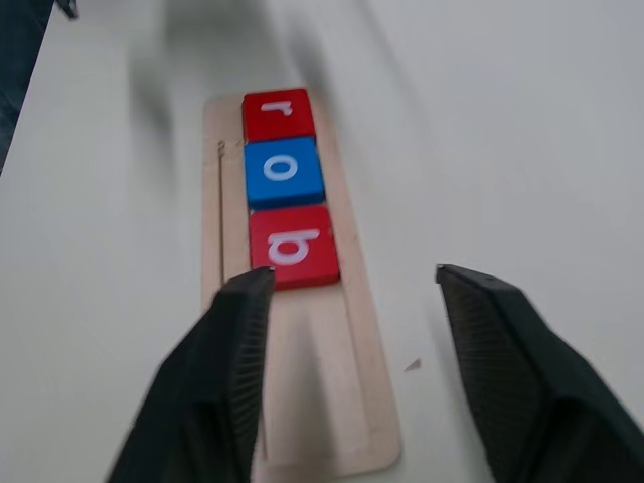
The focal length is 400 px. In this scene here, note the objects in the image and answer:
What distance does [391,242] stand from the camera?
0.481 ft

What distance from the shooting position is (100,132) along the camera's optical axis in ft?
0.597

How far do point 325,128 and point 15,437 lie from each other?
15.5 centimetres

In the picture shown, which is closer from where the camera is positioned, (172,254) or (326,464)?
(326,464)

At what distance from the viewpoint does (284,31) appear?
0.211 meters

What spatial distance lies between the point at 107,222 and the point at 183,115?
60 millimetres

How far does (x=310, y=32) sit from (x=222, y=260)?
0.455 feet

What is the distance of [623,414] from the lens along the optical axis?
60mm

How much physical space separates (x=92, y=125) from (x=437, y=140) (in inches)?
6.26

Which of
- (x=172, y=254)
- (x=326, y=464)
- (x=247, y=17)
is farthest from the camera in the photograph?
(x=247, y=17)

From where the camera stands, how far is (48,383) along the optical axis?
12.8 centimetres

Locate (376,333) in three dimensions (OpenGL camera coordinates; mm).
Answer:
(19, -29, -127)

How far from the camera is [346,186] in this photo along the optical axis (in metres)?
0.157

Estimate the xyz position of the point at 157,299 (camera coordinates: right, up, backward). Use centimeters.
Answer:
(-5.7, -2.1, -14.1)

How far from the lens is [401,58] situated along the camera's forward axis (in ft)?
0.647

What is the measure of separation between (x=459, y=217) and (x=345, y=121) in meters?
0.066

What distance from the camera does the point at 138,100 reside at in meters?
0.189

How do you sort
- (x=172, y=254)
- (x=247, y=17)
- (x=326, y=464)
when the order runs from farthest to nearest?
(x=247, y=17) > (x=172, y=254) > (x=326, y=464)

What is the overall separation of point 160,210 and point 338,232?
7.3 centimetres

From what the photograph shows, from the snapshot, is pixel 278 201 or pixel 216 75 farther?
pixel 216 75

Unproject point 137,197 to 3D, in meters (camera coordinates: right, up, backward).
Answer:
(-0.074, 0.018, -0.163)

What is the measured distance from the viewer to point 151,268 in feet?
0.485
